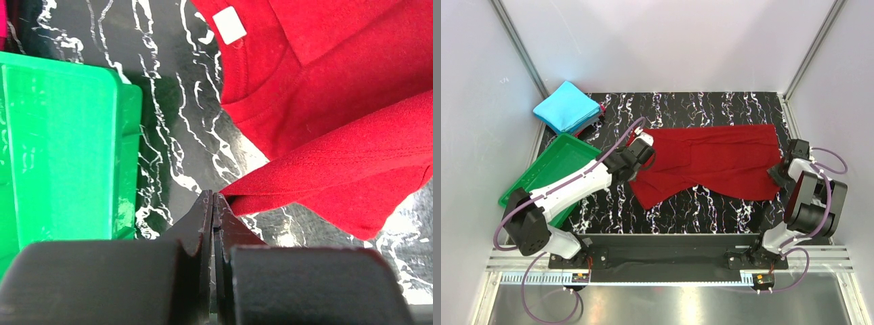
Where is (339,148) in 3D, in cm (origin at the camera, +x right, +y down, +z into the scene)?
(8.2, -1.1, 17.6)

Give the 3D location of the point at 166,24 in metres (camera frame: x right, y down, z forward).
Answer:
(-0.052, -0.142, 0.264)

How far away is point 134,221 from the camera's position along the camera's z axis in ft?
1.120

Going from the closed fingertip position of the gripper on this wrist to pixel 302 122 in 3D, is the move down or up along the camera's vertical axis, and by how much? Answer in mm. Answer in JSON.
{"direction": "up", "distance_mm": 58}

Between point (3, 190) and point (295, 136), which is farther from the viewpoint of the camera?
point (3, 190)

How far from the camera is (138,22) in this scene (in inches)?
10.78

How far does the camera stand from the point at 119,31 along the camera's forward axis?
0.929ft

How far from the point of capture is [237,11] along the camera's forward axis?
9.29 inches

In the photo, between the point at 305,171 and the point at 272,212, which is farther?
the point at 272,212

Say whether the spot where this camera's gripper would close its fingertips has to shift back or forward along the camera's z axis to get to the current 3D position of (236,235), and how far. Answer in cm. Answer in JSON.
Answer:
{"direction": "back", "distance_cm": 6.4}

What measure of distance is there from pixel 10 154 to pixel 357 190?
45.6 cm

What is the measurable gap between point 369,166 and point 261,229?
134mm

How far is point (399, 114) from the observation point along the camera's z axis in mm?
172

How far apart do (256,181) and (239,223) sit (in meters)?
0.076

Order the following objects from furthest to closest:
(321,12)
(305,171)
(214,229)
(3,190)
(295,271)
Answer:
(3,190), (321,12), (305,171), (214,229), (295,271)

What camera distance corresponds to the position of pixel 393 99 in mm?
215

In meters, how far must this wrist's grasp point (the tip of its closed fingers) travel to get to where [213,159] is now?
0.136

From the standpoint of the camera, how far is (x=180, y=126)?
28.6 cm

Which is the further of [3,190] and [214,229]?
[3,190]

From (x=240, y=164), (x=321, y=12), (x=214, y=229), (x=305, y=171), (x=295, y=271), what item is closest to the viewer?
(x=295, y=271)

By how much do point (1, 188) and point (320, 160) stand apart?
1.451ft

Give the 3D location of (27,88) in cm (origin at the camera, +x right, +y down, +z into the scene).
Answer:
(-25.4, -10.2, 34.8)

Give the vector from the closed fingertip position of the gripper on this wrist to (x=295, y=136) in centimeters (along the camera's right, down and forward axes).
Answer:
(7.4, -4.6, 9.6)

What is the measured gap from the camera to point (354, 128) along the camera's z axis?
0.175 metres

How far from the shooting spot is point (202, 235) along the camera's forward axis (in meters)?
0.085

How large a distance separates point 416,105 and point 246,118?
13.2 centimetres

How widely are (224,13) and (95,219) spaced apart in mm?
308
